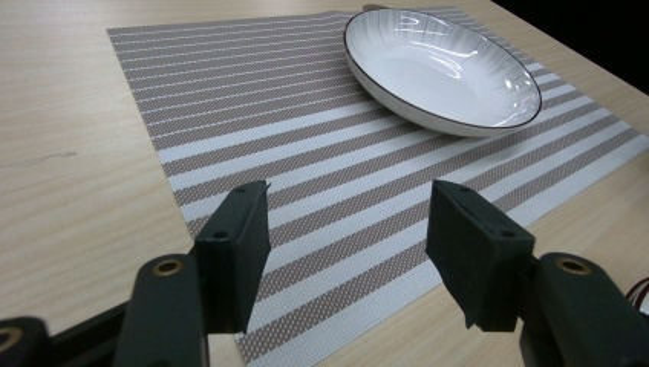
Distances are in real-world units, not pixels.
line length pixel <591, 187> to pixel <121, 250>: 346 mm
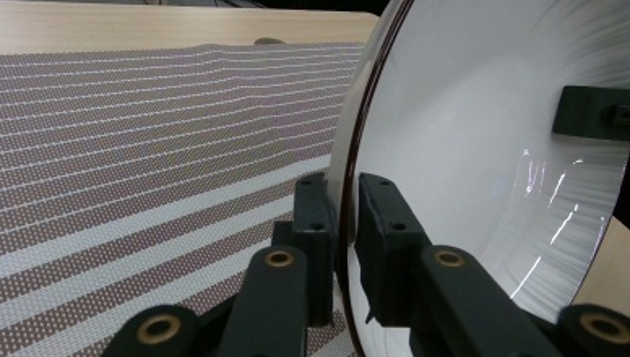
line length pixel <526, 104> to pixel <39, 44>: 323 mm
